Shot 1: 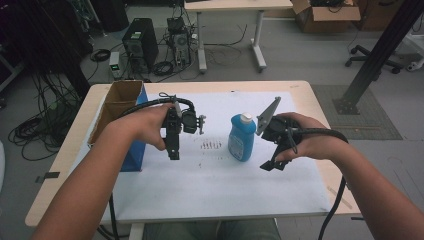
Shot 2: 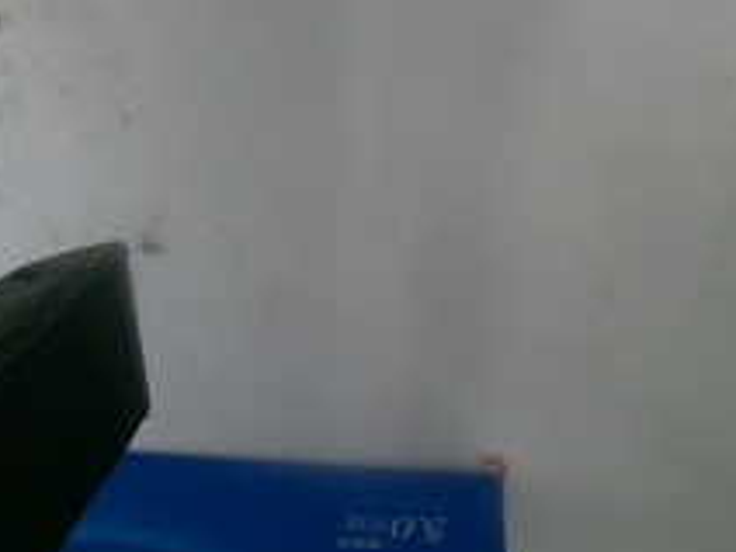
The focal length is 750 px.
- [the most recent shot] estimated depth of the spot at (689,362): 23.4 cm.
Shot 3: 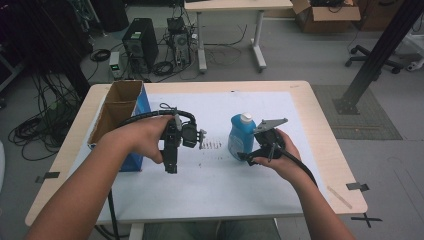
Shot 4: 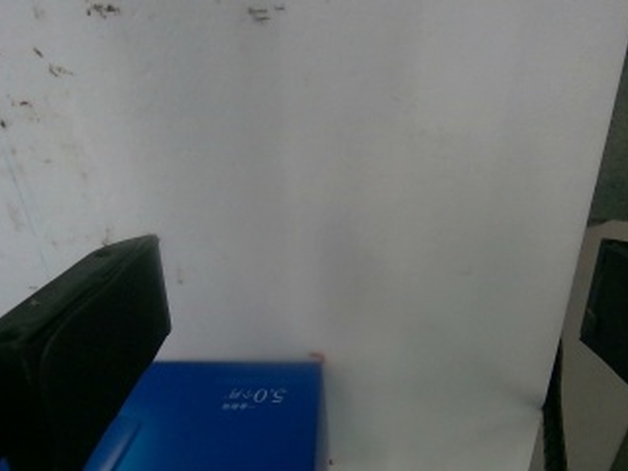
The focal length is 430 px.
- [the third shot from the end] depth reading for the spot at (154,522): 24.3 cm.
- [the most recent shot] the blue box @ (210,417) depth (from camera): 22.5 cm.
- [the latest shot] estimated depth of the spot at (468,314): 24.0 cm.
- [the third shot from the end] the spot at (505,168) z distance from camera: 21.4 cm.
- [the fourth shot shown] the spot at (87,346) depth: 6.7 cm.
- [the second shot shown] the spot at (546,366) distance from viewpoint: 24.1 cm.
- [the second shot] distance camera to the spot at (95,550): 23.4 cm.
